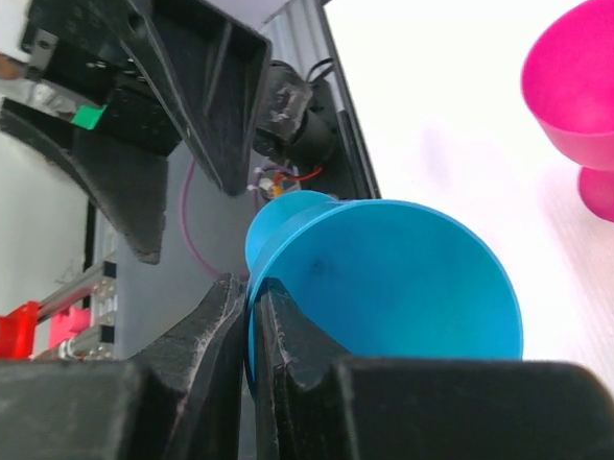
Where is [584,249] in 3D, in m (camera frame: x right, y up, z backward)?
(0.215, -0.015, -0.376)

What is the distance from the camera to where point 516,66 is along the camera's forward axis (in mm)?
454

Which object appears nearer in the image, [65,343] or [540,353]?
[540,353]

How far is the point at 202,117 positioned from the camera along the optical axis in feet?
0.622

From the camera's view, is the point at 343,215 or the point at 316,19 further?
the point at 316,19

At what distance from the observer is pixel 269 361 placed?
0.091m

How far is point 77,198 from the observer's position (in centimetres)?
265.3

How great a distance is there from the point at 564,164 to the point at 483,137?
76mm

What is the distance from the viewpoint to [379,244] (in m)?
0.153

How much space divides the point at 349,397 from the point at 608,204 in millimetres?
404

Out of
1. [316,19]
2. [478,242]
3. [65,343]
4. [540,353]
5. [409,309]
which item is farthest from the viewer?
[65,343]

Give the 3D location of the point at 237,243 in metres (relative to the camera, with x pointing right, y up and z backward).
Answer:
(-0.098, -0.019, -0.623)

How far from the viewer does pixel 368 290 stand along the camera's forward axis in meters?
0.163

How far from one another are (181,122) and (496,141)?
0.349 meters

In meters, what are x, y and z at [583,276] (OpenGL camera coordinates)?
(0.212, -0.036, -0.371)

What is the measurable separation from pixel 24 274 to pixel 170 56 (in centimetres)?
250.3

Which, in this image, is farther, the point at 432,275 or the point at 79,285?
the point at 79,285

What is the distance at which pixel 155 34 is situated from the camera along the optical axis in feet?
0.583

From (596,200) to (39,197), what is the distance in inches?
108.19

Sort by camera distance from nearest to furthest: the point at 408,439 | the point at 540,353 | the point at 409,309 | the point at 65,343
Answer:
1. the point at 408,439
2. the point at 409,309
3. the point at 540,353
4. the point at 65,343

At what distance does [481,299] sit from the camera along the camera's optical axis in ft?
0.463

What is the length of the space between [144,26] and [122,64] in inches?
2.29

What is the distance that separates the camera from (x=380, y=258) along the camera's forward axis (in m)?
0.156
